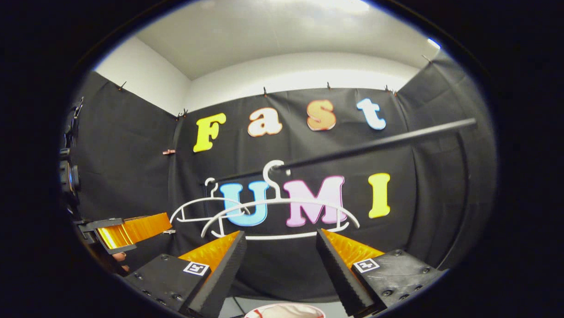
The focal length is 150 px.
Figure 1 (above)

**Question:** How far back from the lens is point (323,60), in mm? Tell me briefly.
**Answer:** Point (323,60) lies at roughly 1445 millimetres from the camera.

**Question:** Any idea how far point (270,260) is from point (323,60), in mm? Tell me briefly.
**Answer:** Going straight from point (270,260) to point (323,60) covers 2326 millimetres.

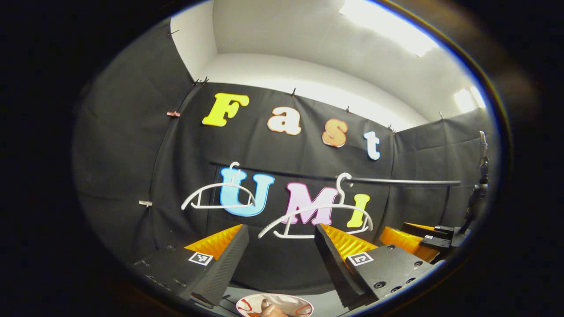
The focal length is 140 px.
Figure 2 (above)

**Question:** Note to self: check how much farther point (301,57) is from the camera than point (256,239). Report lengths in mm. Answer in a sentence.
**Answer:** The distance from the camera to point (301,57) minus the distance to point (256,239) comes out to 831 millimetres.

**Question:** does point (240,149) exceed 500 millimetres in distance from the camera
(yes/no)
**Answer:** Yes.

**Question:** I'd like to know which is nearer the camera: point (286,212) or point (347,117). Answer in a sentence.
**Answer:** Of point (286,212) and point (347,117), the camera is closer to point (286,212).

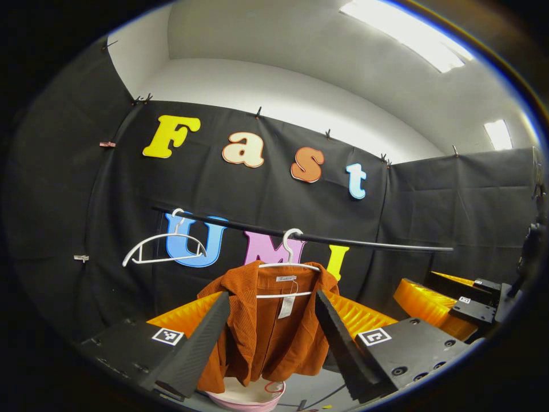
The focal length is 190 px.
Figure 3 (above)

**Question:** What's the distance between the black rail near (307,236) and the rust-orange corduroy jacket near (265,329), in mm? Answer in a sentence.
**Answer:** A string stretched from the black rail near (307,236) to the rust-orange corduroy jacket near (265,329) would measure 322 millimetres.

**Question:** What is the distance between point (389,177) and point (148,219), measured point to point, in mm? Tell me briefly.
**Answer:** Point (389,177) and point (148,219) are 1463 millimetres apart.

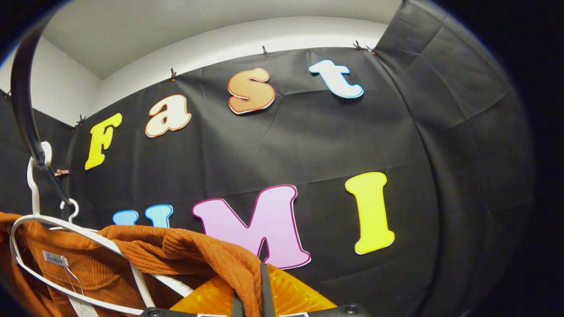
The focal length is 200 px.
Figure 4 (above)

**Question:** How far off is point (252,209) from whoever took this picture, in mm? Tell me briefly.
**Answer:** The range from the camera to point (252,209) is 538 millimetres.

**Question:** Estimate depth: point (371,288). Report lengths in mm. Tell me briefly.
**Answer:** Point (371,288) is at a depth of 410 millimetres.

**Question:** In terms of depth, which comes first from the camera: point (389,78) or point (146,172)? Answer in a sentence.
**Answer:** In the depth comparison of point (389,78) and point (146,172), the closer one is point (146,172).

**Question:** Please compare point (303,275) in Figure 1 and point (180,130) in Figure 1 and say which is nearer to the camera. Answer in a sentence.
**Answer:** When point (303,275) in Figure 1 and point (180,130) in Figure 1 are compared by distance to the camera, the closer is point (303,275) in Figure 1.

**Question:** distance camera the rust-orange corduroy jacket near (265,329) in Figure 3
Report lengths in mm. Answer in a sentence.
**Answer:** The camera is separated from the rust-orange corduroy jacket near (265,329) in Figure 3 by 391 millimetres.

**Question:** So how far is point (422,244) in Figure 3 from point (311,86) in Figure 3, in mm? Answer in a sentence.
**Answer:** The estimated distance from point (311,86) in Figure 3 to point (422,244) in Figure 3 is 1902 millimetres.

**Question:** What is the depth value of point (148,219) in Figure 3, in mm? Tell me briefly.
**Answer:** Point (148,219) in Figure 3 is at a depth of 779 millimetres.

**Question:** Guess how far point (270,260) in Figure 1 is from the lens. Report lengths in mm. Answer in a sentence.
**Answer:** In camera coordinates, point (270,260) in Figure 1 has a depth of 650 millimetres.

